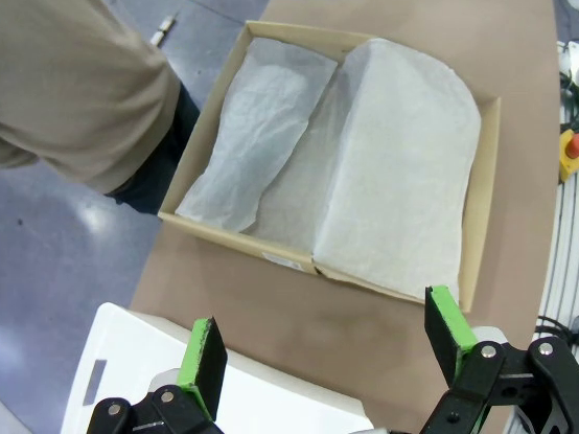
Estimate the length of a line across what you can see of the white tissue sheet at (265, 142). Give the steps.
True size ≈ 11.3 cm
Edge pixels: (221, 120), (289, 154)
Apparent size = √((289 - 221)² + (154 - 120)²) = 76 px
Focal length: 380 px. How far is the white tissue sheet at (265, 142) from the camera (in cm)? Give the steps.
Distance = focal length × true size / apparent size = 380 × 11.3 / 76 = 56.5 cm
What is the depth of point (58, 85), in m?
0.470
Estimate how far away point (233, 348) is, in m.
0.508
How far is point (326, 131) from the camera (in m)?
0.599
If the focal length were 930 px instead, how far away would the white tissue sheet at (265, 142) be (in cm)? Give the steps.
Distance = focal length × true size / apparent size = 930 × 11.3 / 76 = 138.3 cm
